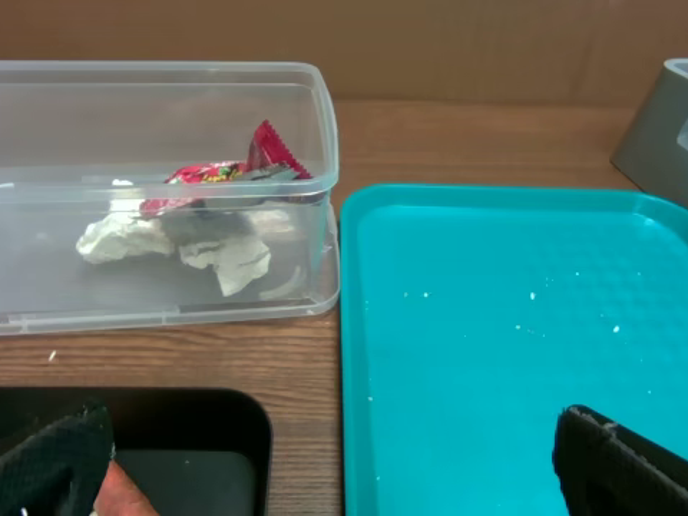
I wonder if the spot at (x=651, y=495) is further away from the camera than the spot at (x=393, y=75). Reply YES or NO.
NO

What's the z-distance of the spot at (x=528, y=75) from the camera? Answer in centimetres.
58.0 cm

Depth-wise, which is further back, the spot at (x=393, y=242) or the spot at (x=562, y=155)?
the spot at (x=562, y=155)

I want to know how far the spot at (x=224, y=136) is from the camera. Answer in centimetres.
39.8 cm

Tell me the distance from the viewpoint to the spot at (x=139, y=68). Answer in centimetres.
35.6 cm

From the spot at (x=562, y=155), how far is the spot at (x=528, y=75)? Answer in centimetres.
14.0 cm

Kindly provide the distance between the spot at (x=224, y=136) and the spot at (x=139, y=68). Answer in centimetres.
8.2 cm

